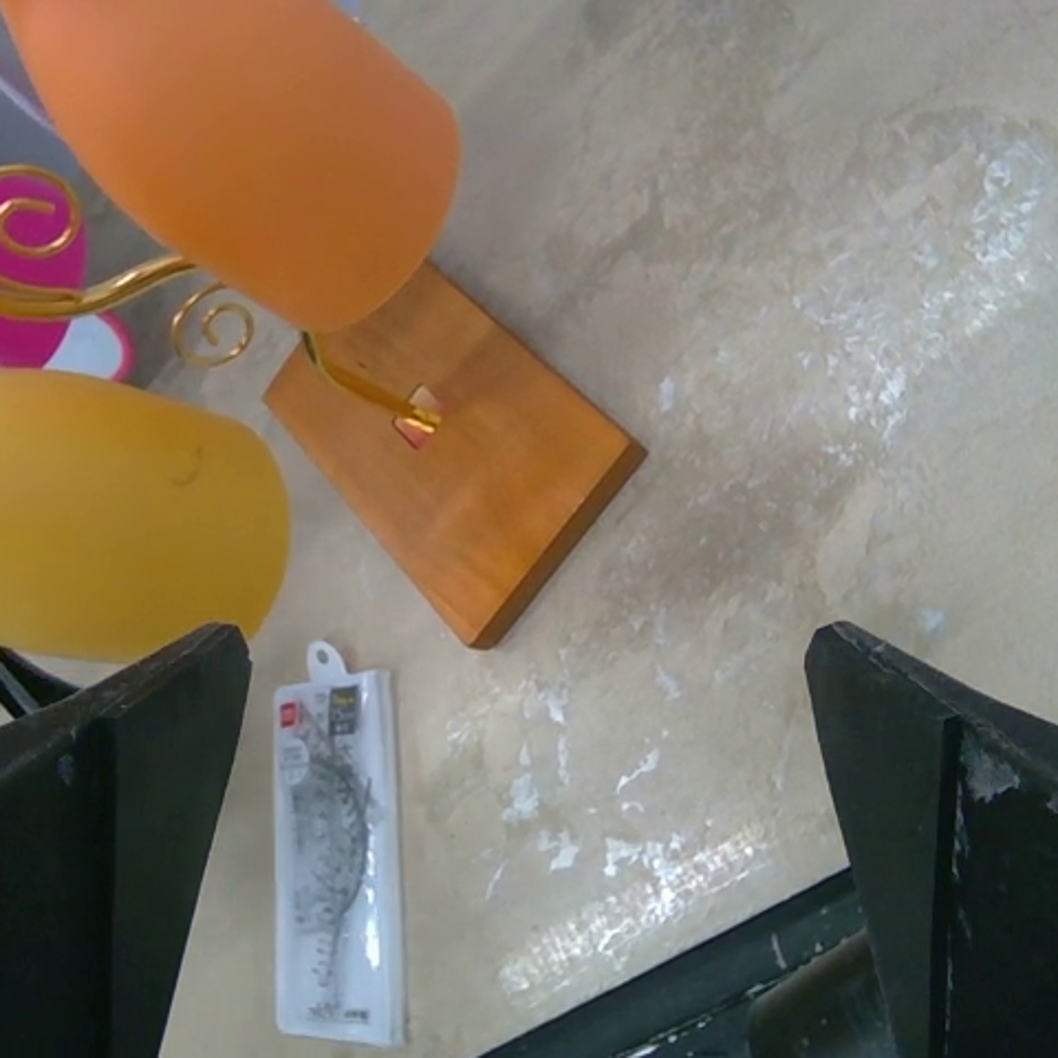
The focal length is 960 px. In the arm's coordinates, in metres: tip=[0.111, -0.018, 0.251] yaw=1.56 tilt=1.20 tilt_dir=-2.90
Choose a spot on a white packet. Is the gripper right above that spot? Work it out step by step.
White packet: at (333, 761)
Going straight down, the gripper lands at: (893, 713)
Gap right in the picture ≈ -0.280 m
Gap up in the picture ≈ -0.018 m
Picture right, in the arm's axes = (cos(yaw), sin(yaw)) = (cos(1.56), sin(1.56)) = (0.011, 1.000)
Picture up, in the arm's axes = (-sin(yaw), cos(yaw)) = (-1.000, 0.011)
Move = gap right × picture right + gap up × picture up = -0.280 × (0.011, 1.000) + (-0.018) × (-1.000, 0.011) = (0.015, -0.280) m
Target = tip + move = (0.111, -0.018) + (0.015, -0.280) = (0.126, -0.298) m
Length of the move = √(0.015² + (-0.280)²) = 0.280 m
Lined up (within 0.02 m)? 0.280 ≥ 0.02, so no
